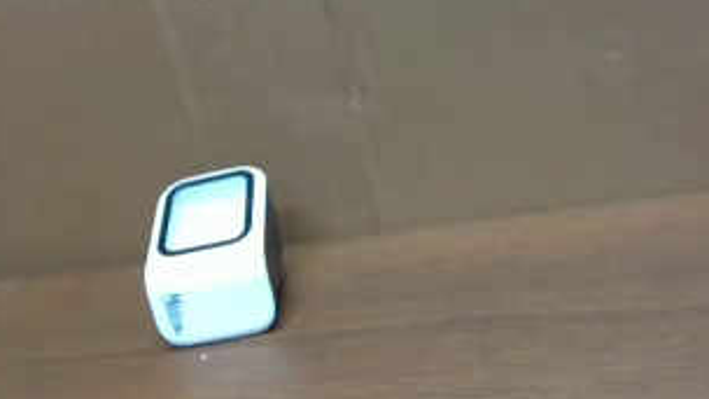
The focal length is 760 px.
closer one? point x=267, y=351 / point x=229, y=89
point x=267, y=351
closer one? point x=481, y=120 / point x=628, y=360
point x=628, y=360
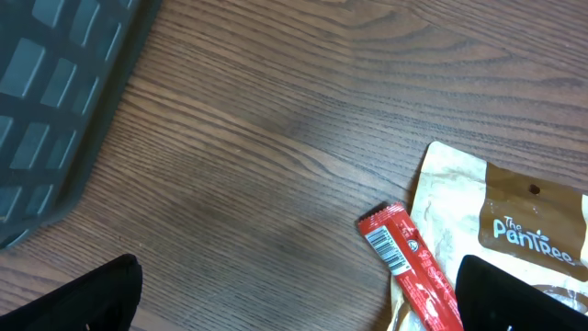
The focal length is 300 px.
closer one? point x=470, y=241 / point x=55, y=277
point x=470, y=241
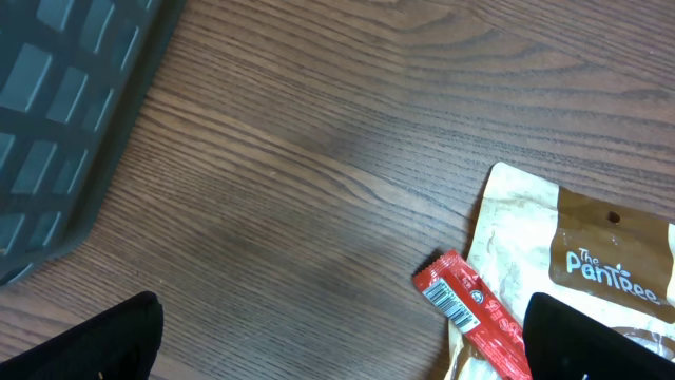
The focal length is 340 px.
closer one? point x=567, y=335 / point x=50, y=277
point x=567, y=335
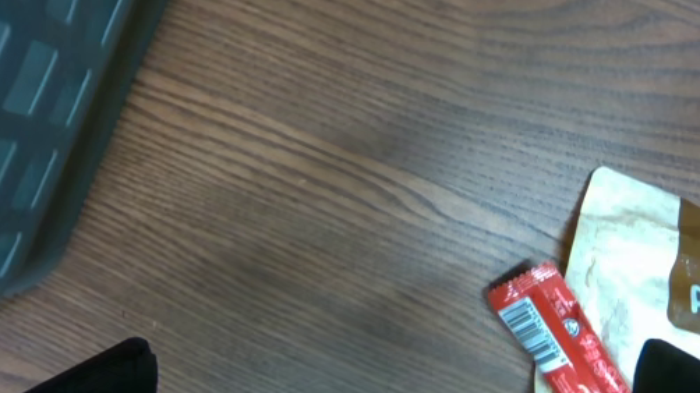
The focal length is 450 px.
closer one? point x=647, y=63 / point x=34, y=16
point x=34, y=16
